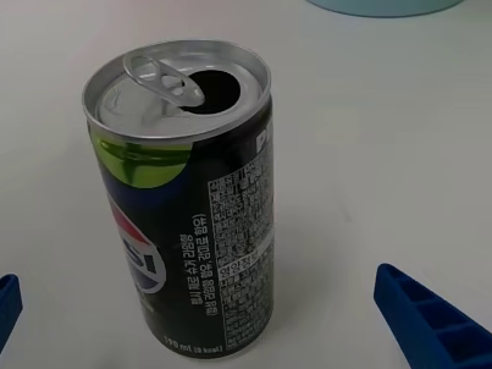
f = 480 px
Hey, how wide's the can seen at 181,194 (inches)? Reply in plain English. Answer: The can seen at 181,194 is roughly 2.0 inches across.
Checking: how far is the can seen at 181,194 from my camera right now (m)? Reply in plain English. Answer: From the viewpoint of this photo, the can seen at 181,194 is 0.124 meters away.
